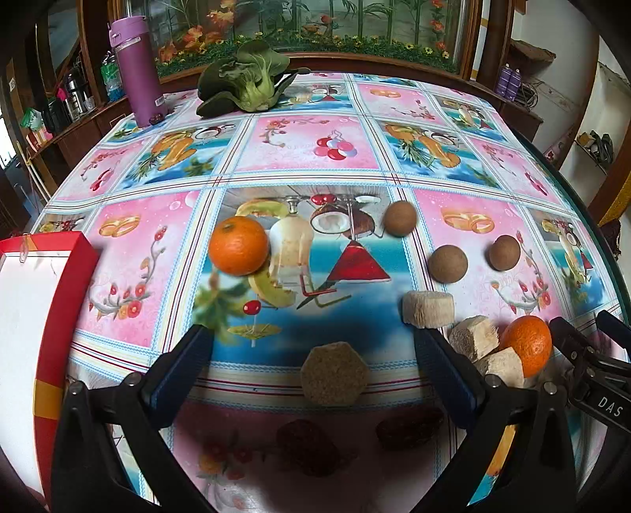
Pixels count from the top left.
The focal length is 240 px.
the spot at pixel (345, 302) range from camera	12.0 centimetres.
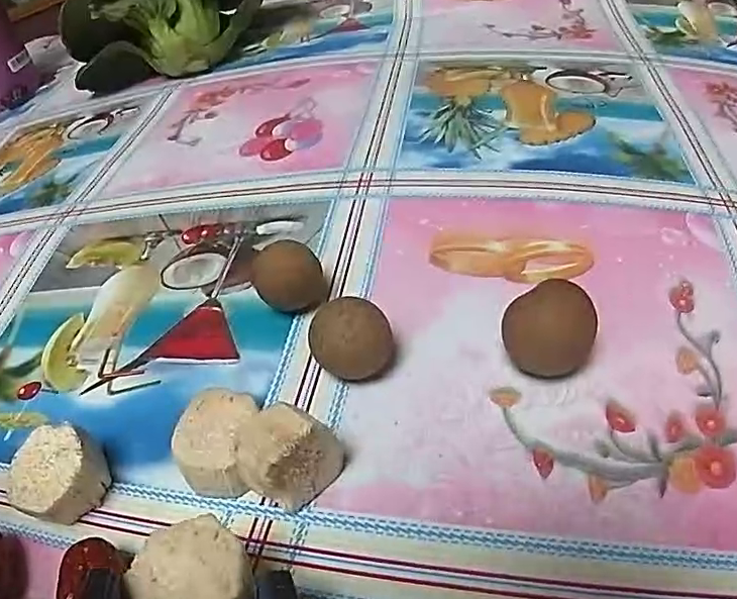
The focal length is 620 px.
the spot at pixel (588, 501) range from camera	13.1 centimetres.
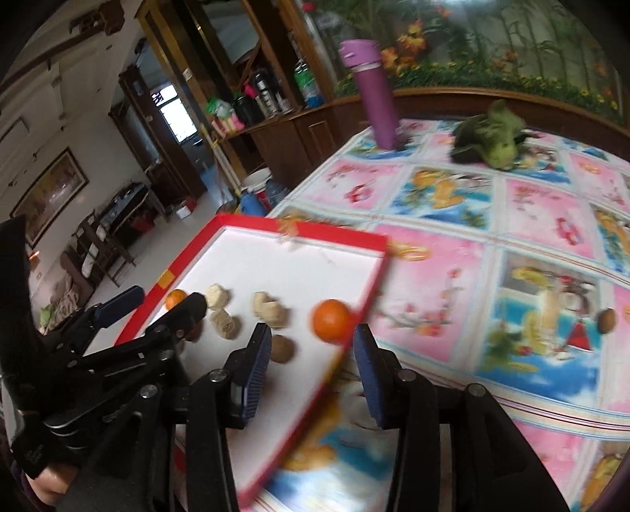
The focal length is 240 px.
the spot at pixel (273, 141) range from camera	139.2 centimetres.
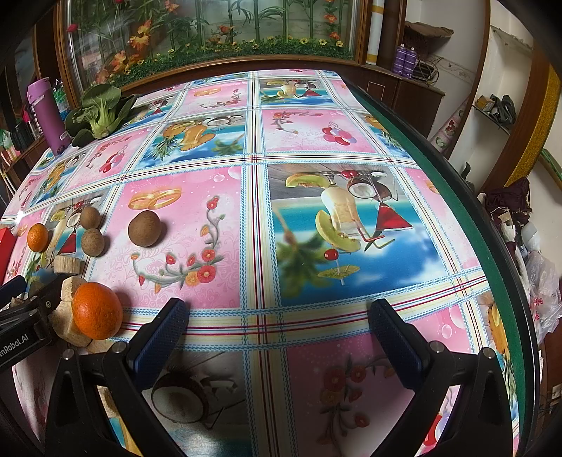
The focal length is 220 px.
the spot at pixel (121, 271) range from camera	12.0 centimetres.
